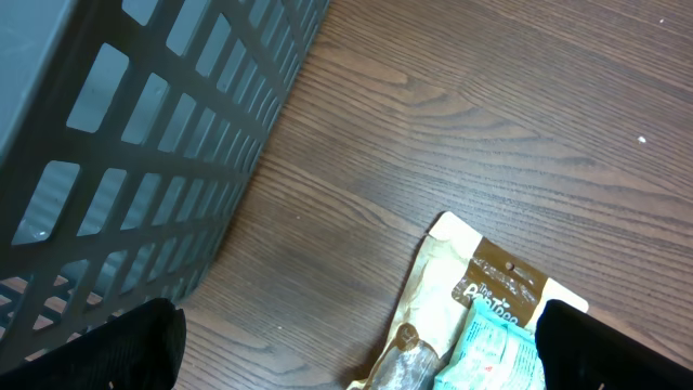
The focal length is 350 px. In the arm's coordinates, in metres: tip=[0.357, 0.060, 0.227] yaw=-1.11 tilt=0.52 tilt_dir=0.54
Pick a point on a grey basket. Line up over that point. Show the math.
Grey basket: at (200, 80)
Spot straight below the gripper: (358, 247)
Error right in the image: about -0.071 m
Error up in the image: about 0.090 m
Image right, in the arm's axes = (cos(yaw), sin(yaw)) = (cos(-1.11), sin(-1.11)) = (0.445, -0.896)
Image up, in the arm's axes = (-sin(yaw), cos(yaw)) = (0.896, 0.445)
Move = error right * image right + error up * image up = -0.071 * (0.445, -0.896) + 0.090 * (0.896, 0.445) = (0.049, 0.104) m
Goal = tip + move = (0.357, 0.060) + (0.049, 0.104) = (0.406, 0.164) m
Length of the move = sqrt(0.049^2 + 0.104^2) = 0.115 m
Lined up before moving (within 0.02 m)? 0.115 >= 0.02, so no
